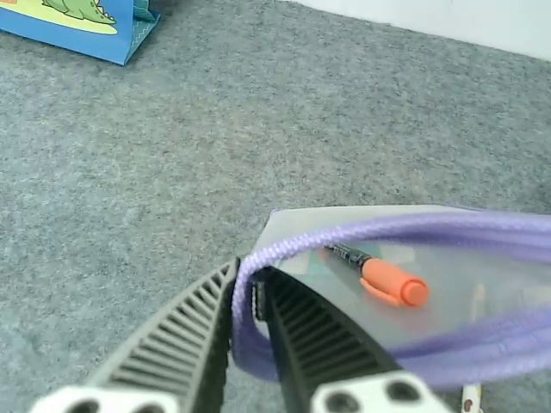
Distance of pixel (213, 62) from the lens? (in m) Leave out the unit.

0.387

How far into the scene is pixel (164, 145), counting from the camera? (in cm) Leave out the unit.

33.8

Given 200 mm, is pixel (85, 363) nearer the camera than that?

No

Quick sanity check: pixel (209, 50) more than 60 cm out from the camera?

No

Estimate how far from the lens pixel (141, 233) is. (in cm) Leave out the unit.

29.9

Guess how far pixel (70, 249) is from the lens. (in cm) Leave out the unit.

29.0

